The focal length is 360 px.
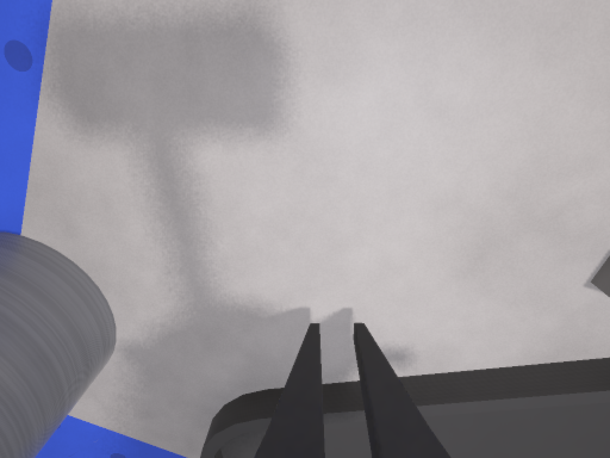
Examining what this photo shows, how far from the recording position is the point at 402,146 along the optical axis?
0.133 m

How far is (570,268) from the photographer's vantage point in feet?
0.487

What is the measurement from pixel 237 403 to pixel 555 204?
0.562 feet

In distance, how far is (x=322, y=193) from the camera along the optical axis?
142 mm

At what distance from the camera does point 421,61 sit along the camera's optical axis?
0.398ft

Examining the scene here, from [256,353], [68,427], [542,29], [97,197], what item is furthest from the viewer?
[68,427]

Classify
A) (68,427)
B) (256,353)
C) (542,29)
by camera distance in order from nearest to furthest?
1. (542,29)
2. (256,353)
3. (68,427)

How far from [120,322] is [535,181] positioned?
192mm

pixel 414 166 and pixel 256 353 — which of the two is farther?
pixel 256 353

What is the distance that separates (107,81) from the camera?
131 millimetres

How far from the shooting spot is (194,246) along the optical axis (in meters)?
0.156

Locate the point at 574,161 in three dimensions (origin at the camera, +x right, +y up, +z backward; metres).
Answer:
(0.098, 0.024, -0.131)

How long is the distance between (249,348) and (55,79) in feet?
0.453

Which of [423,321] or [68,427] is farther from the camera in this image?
[68,427]

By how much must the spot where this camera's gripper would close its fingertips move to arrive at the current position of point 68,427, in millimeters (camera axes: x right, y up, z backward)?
(-154, -75, -61)

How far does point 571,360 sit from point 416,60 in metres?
0.153

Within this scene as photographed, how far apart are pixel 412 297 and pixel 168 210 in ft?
0.365

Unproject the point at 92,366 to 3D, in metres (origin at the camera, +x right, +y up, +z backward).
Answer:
(-0.095, -0.062, -0.162)

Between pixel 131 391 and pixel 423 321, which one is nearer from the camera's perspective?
pixel 423 321

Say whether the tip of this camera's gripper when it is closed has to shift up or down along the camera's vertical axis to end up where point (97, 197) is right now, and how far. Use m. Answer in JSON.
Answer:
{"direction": "up", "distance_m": 0.056}

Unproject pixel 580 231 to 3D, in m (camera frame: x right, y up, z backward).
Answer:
(0.108, -0.001, -0.142)

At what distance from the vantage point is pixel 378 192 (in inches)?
5.54

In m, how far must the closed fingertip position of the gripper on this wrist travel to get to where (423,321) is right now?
0.042

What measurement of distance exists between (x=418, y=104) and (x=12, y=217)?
176 millimetres

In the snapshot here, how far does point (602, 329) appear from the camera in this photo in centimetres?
15.9

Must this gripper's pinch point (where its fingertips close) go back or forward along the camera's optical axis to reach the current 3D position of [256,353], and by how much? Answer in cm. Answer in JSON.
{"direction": "forward", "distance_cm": 2.5}

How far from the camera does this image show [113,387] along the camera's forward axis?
0.637 feet
